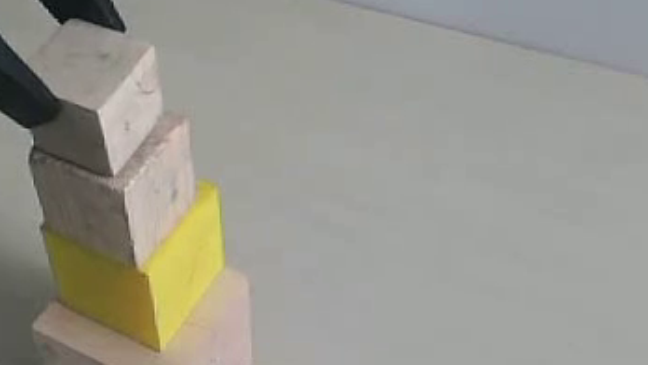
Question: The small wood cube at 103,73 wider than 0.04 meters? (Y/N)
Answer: Y

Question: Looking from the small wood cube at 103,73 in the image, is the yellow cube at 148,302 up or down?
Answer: down

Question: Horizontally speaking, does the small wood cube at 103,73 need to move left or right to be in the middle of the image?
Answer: right

